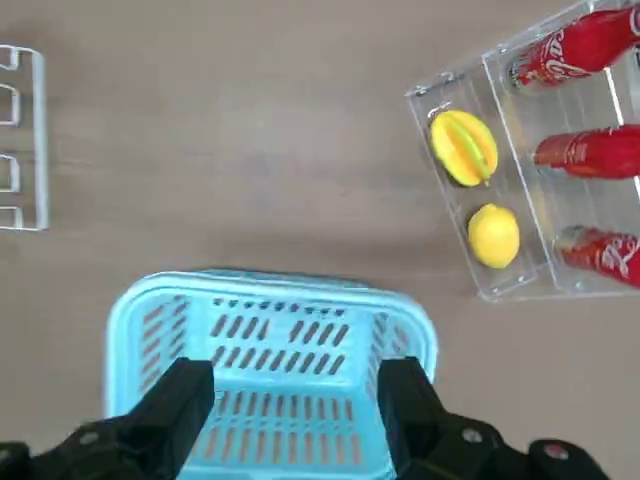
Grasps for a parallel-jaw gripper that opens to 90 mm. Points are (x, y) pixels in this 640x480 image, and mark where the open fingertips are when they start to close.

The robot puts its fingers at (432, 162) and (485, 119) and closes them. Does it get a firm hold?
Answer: Yes

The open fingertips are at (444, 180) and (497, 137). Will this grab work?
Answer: Yes

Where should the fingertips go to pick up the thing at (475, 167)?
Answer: [[434, 168], [491, 125]]

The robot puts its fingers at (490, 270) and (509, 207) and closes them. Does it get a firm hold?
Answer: Yes

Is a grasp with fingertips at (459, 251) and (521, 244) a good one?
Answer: Yes

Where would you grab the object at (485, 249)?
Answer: [[458, 243], [520, 230]]

